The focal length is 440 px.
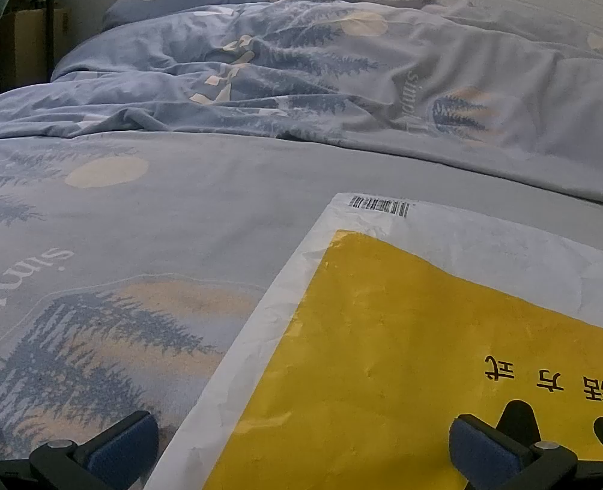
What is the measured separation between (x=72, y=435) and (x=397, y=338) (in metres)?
0.127

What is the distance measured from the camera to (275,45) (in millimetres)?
724

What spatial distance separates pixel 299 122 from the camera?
0.515 metres

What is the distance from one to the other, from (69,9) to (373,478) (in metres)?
1.541

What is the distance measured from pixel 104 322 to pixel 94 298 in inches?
0.86

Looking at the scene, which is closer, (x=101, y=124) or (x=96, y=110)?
(x=101, y=124)

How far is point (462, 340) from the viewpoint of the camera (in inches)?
7.04

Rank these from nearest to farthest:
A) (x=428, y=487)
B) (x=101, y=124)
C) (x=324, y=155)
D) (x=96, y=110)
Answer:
(x=428, y=487) → (x=324, y=155) → (x=101, y=124) → (x=96, y=110)

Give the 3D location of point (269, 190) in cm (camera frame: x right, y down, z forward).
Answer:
(-2.4, -4.1, 33.9)

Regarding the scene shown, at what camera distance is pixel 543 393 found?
155 mm

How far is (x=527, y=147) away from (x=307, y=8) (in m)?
0.475

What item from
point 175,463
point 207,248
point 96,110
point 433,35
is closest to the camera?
point 175,463

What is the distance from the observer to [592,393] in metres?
0.154

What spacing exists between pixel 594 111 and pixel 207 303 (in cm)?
68.6

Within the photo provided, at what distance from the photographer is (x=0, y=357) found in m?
0.156

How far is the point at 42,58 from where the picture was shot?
43.64 inches

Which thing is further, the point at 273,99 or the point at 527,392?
the point at 273,99

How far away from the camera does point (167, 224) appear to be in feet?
0.915

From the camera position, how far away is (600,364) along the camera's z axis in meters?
0.169

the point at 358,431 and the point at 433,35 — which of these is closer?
the point at 358,431

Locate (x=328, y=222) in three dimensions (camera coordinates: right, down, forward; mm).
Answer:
(13, -12, 228)

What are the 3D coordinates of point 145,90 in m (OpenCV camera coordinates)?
(-0.243, -0.251, 0.653)

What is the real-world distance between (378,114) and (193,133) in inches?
9.63
